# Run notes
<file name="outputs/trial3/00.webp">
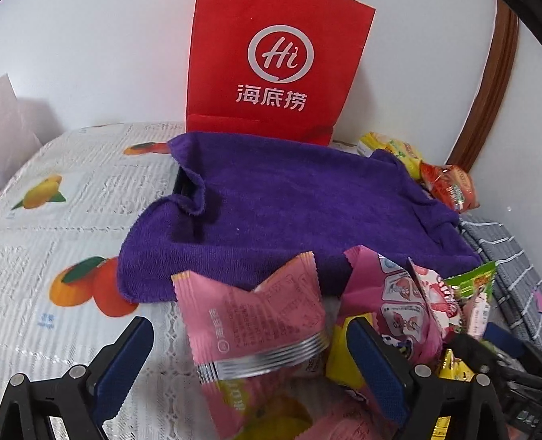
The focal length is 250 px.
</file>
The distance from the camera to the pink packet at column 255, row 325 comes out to 9.8 centimeters.
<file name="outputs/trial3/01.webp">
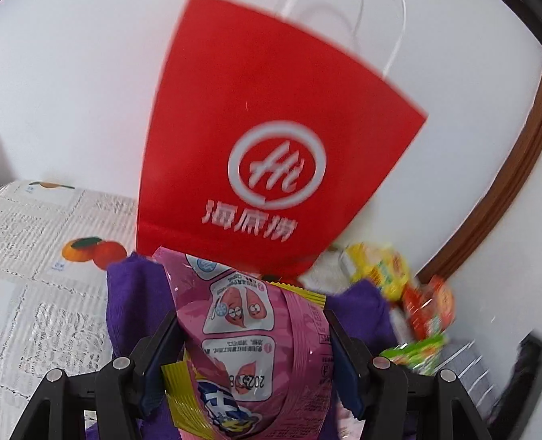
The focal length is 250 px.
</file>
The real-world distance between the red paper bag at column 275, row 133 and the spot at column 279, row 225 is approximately 10.1 centimeters.
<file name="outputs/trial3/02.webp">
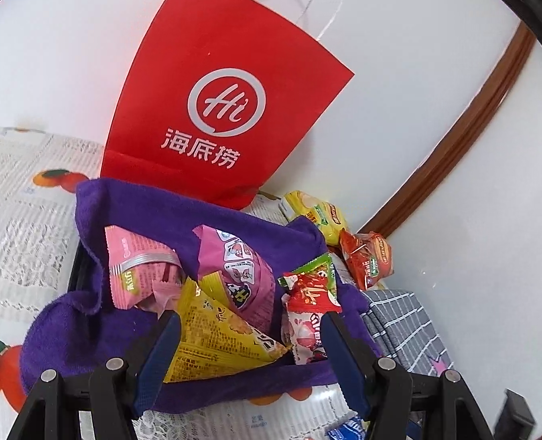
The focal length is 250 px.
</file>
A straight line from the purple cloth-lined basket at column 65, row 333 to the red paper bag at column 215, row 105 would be 24.8 centimeters long.
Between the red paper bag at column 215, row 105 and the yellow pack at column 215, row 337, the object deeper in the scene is the red paper bag.
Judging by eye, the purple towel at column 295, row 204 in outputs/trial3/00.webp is 26.2 centimeters from the camera.
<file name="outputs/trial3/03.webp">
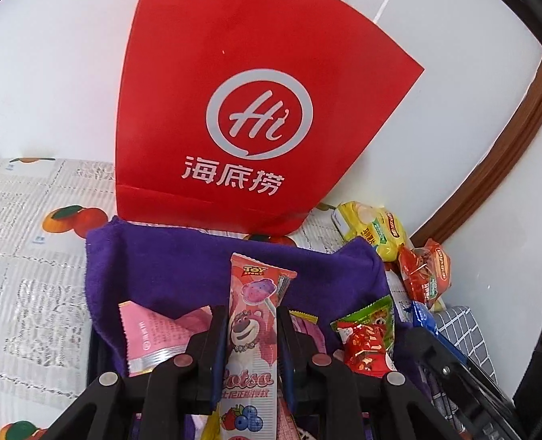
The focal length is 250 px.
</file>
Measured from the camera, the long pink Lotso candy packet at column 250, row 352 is 8.7 centimeters away.
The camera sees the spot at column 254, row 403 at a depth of 7.2 centimeters.
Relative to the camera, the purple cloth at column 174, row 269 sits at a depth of 21.4 centimeters.
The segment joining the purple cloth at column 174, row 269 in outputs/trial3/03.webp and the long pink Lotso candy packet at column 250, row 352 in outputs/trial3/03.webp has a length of 15.1 centimeters.
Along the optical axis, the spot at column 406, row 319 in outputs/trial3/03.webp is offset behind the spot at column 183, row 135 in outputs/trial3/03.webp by 14.2 centimeters.
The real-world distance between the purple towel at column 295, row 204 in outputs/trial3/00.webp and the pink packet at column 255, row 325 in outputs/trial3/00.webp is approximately 17.7 centimeters.
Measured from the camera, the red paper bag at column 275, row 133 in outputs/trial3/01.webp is 18.7 centimeters away.
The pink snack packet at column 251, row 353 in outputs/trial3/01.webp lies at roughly 7.9 centimeters from the camera.
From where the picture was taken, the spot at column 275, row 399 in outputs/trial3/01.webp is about 7.3 centimeters away.
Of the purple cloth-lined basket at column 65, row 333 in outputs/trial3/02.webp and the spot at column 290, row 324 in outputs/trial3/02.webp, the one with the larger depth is the spot at column 290, row 324 in outputs/trial3/02.webp.
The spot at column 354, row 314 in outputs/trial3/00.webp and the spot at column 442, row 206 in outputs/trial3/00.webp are 26.0 centimeters apart.
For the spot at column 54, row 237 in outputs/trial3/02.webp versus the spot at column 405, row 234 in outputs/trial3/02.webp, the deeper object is the spot at column 405, row 234 in outputs/trial3/02.webp.
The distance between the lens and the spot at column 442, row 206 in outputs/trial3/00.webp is 28.3 centimeters.
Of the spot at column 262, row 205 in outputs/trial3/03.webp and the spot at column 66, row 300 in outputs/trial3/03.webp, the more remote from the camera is the spot at column 262, row 205 in outputs/trial3/03.webp.
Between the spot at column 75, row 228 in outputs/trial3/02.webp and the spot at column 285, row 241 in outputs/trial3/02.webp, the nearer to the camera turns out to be the spot at column 75, row 228 in outputs/trial3/02.webp.
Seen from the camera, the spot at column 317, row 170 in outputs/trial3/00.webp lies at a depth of 33.6 centimeters.
